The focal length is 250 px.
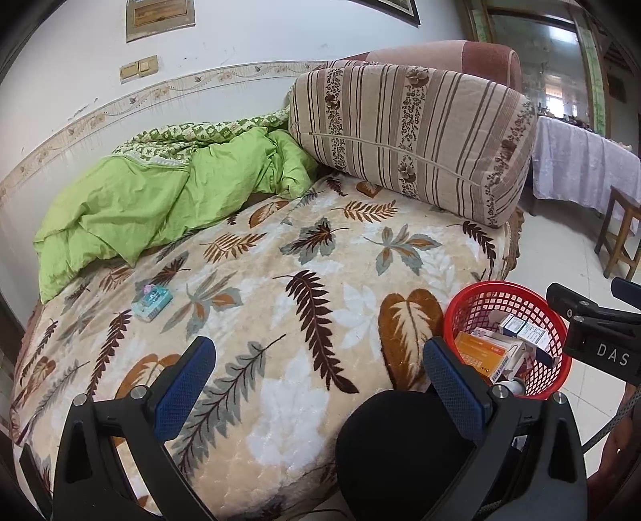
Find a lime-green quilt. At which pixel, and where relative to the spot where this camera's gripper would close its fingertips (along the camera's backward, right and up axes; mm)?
(152, 200), offset (-451, -487, 228)

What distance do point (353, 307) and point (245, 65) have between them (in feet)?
3.875

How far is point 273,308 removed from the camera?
35.9cm

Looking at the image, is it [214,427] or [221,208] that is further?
[221,208]

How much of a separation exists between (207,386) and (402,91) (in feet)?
2.273

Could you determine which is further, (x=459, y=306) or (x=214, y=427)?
(x=459, y=306)

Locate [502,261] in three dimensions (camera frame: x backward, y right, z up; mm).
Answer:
(-457, 425, 12)

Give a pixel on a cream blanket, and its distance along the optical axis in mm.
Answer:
[281,321], 335 mm

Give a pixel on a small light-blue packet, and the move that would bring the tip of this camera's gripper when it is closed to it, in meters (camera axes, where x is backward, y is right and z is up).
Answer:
(152,301), offset (-0.252, -0.313, -0.031)

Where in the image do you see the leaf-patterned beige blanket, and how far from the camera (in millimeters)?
(321, 281), 396 millimeters

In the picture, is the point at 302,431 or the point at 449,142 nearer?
the point at 302,431

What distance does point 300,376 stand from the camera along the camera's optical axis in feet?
0.858

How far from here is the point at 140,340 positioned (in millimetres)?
325

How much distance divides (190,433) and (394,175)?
701mm

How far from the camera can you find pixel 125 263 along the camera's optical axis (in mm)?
548

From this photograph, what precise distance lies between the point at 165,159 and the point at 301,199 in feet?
1.520

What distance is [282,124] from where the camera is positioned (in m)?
0.842

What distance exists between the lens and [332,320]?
32.0 centimetres

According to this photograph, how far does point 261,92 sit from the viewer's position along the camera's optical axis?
937mm

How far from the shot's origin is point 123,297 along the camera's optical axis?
1.395 ft

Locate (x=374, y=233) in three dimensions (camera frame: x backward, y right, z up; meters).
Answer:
(-0.501, 0.115, 0.070)
